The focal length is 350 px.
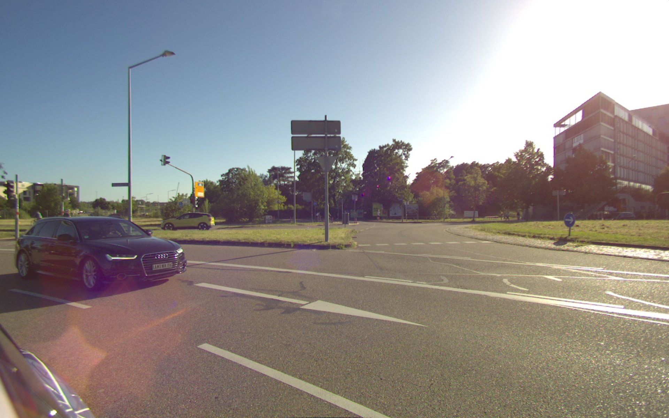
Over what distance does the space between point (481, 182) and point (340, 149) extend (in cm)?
5007

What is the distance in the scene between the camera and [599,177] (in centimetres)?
5648

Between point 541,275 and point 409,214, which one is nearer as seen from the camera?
point 541,275

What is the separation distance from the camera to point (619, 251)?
10.1 metres

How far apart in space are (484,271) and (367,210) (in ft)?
199

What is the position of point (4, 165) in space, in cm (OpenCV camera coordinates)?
(-3547, -443, 3790)

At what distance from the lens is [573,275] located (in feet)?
23.3

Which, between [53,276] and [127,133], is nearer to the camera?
[53,276]

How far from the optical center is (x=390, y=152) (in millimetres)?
68356

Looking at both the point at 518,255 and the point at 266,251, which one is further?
the point at 266,251

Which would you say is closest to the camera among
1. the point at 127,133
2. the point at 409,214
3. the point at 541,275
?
the point at 541,275

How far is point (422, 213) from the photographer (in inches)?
2955

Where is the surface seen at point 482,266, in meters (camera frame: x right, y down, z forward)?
(3.77, 1.40, 8.57)

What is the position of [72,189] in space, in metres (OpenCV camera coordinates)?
(-16.30, -1.14, 22.03)

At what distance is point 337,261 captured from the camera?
9.91m

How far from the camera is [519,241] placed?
45.7ft

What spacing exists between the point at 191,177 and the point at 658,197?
84.6 m

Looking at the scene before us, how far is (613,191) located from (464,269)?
6349 cm

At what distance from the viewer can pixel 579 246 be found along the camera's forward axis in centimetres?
1118

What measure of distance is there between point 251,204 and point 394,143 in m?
34.5

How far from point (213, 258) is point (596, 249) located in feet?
39.3

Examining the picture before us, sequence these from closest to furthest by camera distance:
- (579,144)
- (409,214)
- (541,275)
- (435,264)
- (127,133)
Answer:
(541,275)
(435,264)
(127,133)
(579,144)
(409,214)

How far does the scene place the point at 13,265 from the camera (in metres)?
8.62
